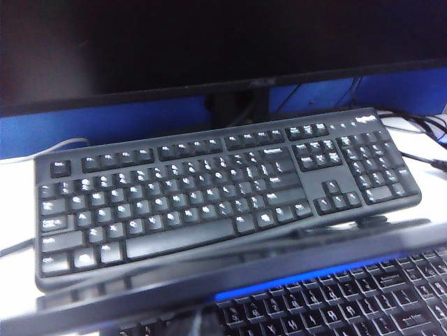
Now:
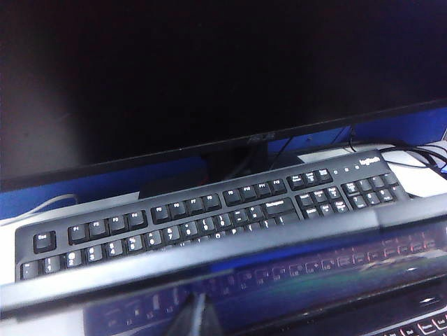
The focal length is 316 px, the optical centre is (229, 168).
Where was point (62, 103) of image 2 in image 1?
[82, 31]
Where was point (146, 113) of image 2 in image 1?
[156, 47]
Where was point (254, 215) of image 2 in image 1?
[252, 160]
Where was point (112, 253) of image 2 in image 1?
[122, 181]
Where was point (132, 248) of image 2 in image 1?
[139, 178]
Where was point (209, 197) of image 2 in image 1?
[211, 141]
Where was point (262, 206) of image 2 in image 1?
[260, 152]
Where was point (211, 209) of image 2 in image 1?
[212, 152]
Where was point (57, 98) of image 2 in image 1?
[78, 25]
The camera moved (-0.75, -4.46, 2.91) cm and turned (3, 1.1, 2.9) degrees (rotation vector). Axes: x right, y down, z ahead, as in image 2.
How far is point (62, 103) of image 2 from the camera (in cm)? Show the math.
In image 1: (82, 31)
Lens distortion: small
Corrected for the turn = (82, 31) rotated by (-3, -1.1, -2.9) degrees = (71, 57)
Parallax in y = 57 − 103 = -46 px
Pixels from centre = 57 − 168 = -111 px
Depth = (focal length × move down − pixels from centre × move ahead) / parallax = (316 × (-4.46) − (-111) × 2.91) / (-46) = (-1409.36 − (-323.01)) / (-46) = -1086.35 / (-46) = 23.6 cm
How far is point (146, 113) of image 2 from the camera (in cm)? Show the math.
In image 1: (156, 47)
Lens distortion: small
Corrected for the turn = (156, 47) rotated by (-3, -1.1, -2.9) degrees = (145, 69)
Parallax in y = 69 − 113 = -44 px
Pixels from centre = 69 − 168 = -99 px
Depth = (focal length × move down − pixels from centre × move ahead) / parallax = (316 × (-4.46) − (-99) × 2.91) / (-44) = (-1409.36 − (-288.09)) / (-44) = -1121.27 / (-44) = 25.5 cm
